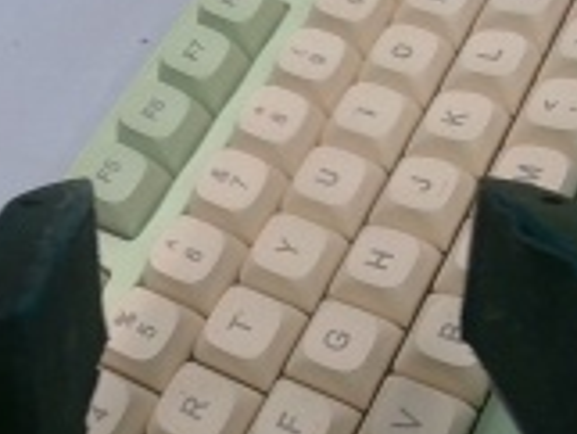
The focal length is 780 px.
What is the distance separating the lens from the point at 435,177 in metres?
0.164

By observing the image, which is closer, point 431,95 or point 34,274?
point 34,274

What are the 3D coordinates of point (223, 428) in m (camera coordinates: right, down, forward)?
(-0.012, 0.040, 0.143)

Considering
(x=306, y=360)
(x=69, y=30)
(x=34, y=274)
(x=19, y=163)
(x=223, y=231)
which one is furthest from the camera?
(x=69, y=30)

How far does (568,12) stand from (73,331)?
0.145m

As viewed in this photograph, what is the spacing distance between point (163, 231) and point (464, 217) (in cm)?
6.3

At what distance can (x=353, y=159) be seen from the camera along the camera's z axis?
170 mm

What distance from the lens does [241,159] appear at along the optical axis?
6.80 inches

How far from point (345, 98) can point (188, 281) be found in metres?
0.056

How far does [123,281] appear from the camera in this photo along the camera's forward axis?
16.9 cm

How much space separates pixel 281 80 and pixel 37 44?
0.410 ft

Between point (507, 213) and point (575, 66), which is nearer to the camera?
point (507, 213)

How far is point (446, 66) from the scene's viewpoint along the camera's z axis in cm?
18.4

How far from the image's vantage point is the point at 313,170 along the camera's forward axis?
17.0 cm

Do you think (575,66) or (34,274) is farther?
(575,66)

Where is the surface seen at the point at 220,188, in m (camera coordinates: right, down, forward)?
(-0.015, -0.006, 0.170)

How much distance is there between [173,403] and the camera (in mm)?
146

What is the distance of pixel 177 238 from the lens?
16.4 centimetres

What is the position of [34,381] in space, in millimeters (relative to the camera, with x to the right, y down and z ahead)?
(-26, 17, 77)

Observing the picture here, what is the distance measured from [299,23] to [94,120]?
0.079 meters

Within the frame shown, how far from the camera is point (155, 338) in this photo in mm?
153

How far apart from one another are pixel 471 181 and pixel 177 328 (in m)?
0.068

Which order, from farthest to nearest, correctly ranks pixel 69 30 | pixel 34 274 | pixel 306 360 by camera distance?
pixel 69 30
pixel 306 360
pixel 34 274
